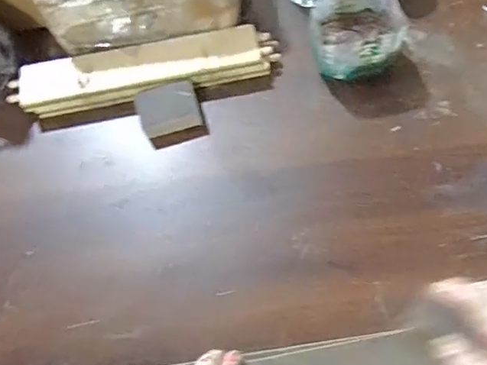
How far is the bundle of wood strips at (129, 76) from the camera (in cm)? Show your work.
Opposite edges: (13, 96), (275, 47)
Actual size ≈ 33.0 cm
Apparent size = √((275 − 13)² + (96 − 47)²) = 267 px
Focal length ≈ 460 px
Distance from the camera = focal length × actual size ÷ apparent size = 460 × 33.0 ÷ 267 = 56.9 cm
